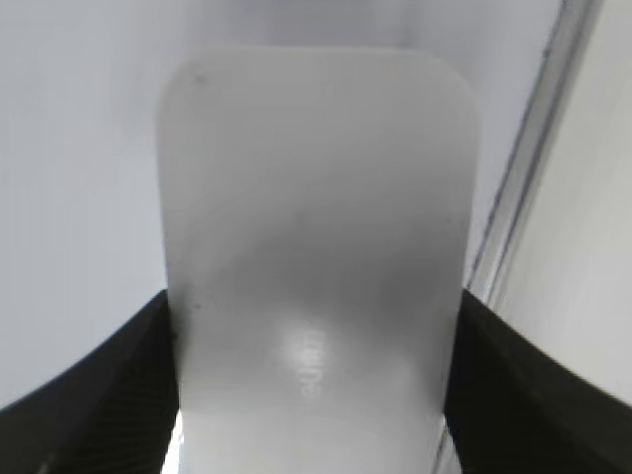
Query: Could you work out the distance between the eraser at (x=313, y=195) and the point at (x=584, y=428)? Answer in a sentence.
Result: distance from the eraser at (x=313, y=195) to the point at (x=584, y=428) is roughly 6.0 cm
Query: Depth estimate for the point at (x=584, y=428), please. Answer in a sentence.
Result: As far as I can tell, the point at (x=584, y=428) is 6.7 cm from the camera.
Query: What's the depth of the point at (x=363, y=245) in this frame? Answer in a sentence.
Result: Relative to the camera, the point at (x=363, y=245) sits at a depth of 10.4 cm.
Query: Which of the point at (x=43, y=182) and the eraser at (x=313, y=195) is at the front, depth-wise? Answer in a sentence.
Result: Of the point at (x=43, y=182) and the eraser at (x=313, y=195), the one in front from the camera's view is the eraser at (x=313, y=195).
Query: Give me the range from the camera to the point at (x=392, y=203). Answer in a sentence.
Result: The point at (x=392, y=203) appears at a camera distance of 10.2 cm.
Query: How far does the camera sit from the point at (x=24, y=210)? Answer in a sentence.
Result: The point at (x=24, y=210) appears at a camera distance of 23.0 cm.
